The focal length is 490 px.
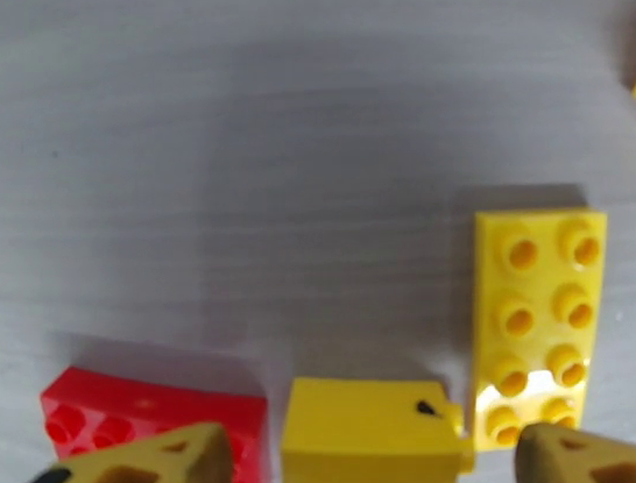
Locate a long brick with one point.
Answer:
(539, 325)

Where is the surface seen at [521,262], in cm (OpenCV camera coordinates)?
(4.6, 0.5, 10.4)

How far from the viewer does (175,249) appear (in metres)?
0.12

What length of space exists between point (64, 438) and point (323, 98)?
11.2 cm

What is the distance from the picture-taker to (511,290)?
10.6 centimetres

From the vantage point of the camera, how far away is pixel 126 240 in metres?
0.12

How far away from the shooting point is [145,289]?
4.76 inches

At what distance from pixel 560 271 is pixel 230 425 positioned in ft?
0.29

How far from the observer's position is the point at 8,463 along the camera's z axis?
0.14 meters

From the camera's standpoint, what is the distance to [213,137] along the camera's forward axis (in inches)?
4.37

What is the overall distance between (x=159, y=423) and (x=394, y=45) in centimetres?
10.6

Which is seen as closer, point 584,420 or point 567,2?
point 567,2

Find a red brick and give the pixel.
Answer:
[138, 412]

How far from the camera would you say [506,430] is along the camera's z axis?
114 mm

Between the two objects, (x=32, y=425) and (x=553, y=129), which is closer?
(x=553, y=129)

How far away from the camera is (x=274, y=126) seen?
109mm

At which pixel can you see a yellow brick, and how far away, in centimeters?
[365, 476], 9.3 centimeters

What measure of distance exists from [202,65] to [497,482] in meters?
0.14

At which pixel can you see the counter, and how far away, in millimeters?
(224, 87), 108 millimeters

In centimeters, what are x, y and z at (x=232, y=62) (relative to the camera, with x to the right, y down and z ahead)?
(-2.1, -4.1, 10.7)
